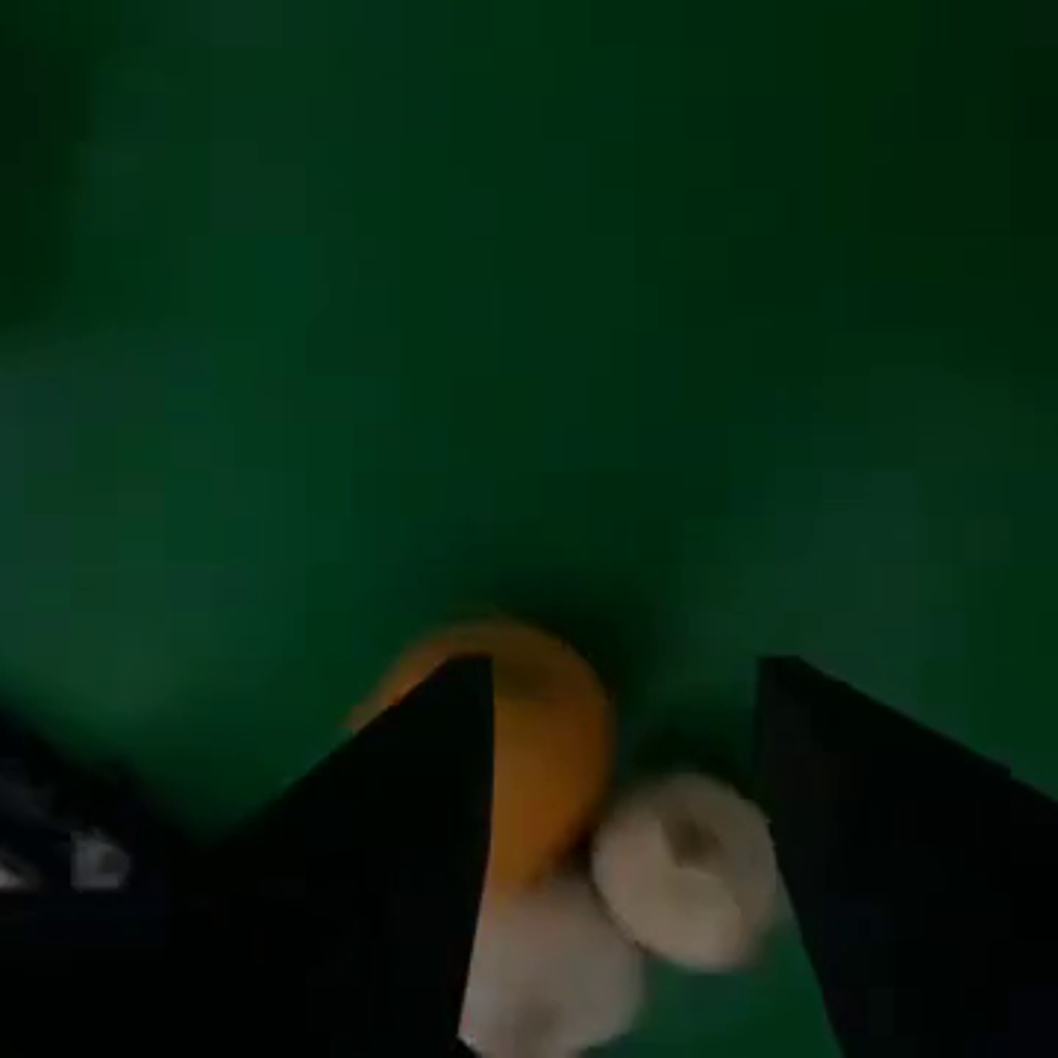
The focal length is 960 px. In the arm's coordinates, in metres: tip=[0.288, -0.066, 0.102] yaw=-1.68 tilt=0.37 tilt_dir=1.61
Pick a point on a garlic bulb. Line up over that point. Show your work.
Garlic bulb: at (689, 880)
Going straight down, the gripper lands at: (779, 443)
Gap right in the image ≈ -0.007 m
Gap up in the image ≈ -0.097 m
Image right, in the arm's axes = (cos(yaw), sin(yaw)) = (cos(-1.68), sin(-1.68)) = (-0.109, -0.994)
Image up, in the arm's axes = (-sin(yaw), cos(yaw)) = (0.994, -0.109)
Move = gap right · image right + gap up · image up = -0.007 · (-0.109, -0.994) + (-0.097) · (0.994, -0.109) = (-0.096, 0.018) m
Goal = tip + move = (0.288, -0.066) + (-0.096, 0.018) = (0.192, -0.048) m
Length of the move = √((-0.096)² + 0.018²) = 0.098 m
Lined up before the move (within 0.02 m)? 0.098 ≥ 0.02, so no
